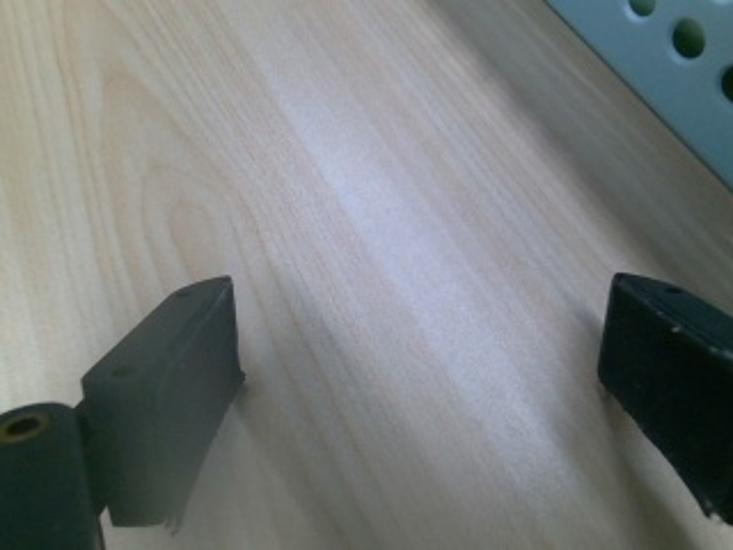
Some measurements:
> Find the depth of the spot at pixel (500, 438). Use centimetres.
9.8 cm
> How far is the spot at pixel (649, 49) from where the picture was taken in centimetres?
11.5 cm
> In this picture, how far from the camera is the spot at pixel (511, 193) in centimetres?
11.9 cm
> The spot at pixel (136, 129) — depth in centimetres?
13.5 cm
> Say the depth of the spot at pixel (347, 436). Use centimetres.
10.0 cm
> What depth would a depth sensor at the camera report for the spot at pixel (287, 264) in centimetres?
11.6 cm
